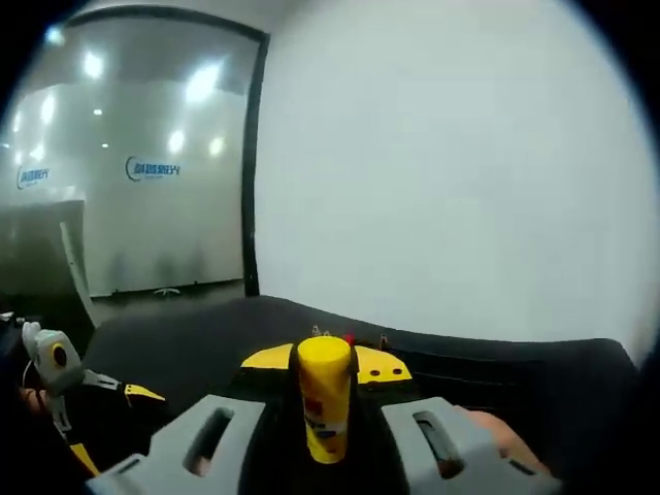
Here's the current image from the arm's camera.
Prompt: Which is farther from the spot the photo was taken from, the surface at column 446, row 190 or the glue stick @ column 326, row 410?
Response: the surface at column 446, row 190

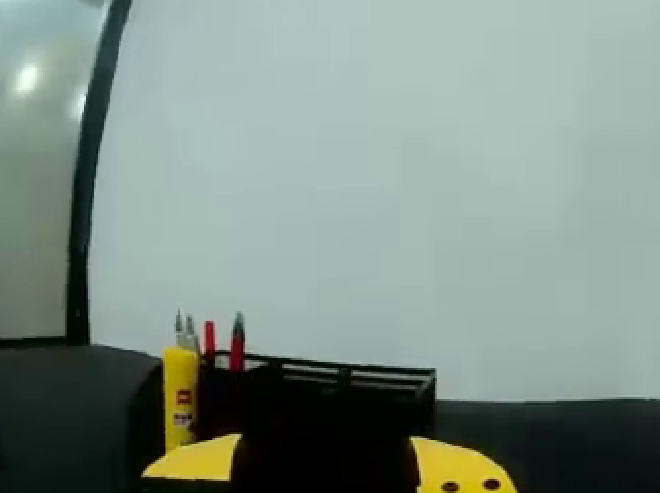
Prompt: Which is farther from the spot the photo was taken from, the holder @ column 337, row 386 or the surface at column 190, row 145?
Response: the surface at column 190, row 145

